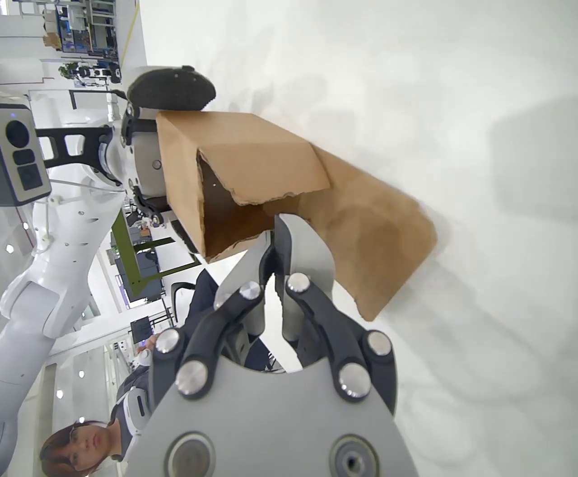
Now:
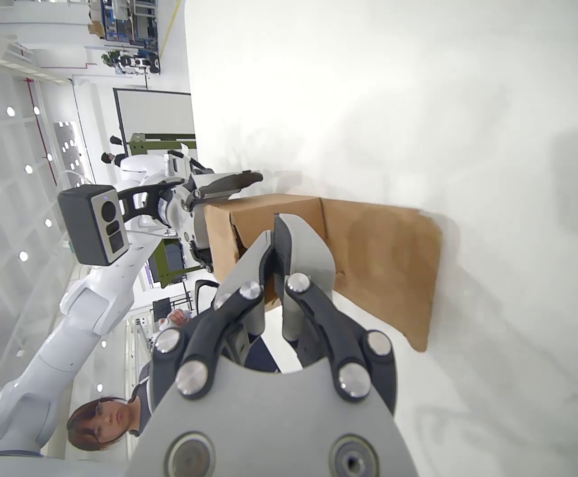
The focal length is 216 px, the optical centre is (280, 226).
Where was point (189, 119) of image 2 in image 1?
hidden
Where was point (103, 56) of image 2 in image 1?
[60, 68]
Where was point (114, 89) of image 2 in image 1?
[70, 92]
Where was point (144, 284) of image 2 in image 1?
[119, 304]
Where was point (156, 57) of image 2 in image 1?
[116, 66]
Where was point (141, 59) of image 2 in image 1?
[100, 70]
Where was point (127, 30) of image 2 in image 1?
[85, 40]
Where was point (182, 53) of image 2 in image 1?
[144, 60]
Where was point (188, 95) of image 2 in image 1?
hidden
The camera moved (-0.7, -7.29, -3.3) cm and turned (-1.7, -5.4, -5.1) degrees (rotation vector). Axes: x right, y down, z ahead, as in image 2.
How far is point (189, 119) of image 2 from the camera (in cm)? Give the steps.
Same point in image 1: hidden, so can't triangulate
Depth by eye ≈ 148.0 cm
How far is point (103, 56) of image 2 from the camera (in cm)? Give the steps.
Same point in image 1: (60, 68)
Lens distortion: too large to triangulate
Depth by eye ≈ 428.4 cm
